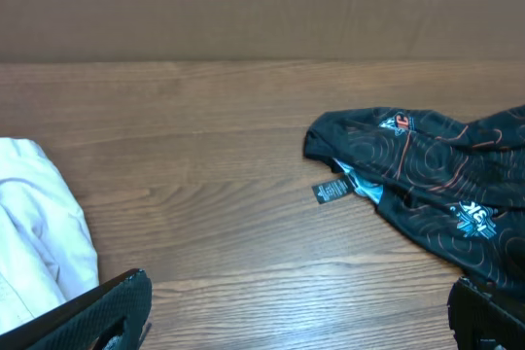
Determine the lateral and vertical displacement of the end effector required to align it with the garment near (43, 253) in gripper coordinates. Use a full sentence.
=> The alignment correction needed for the garment near (43, 253) in the end effector's frame is 25.3 cm to the left and 13.0 cm down.
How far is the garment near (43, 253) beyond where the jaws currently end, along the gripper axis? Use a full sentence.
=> The gripper's remaining advance to be level with the garment near (43, 253) is 16.9 cm.
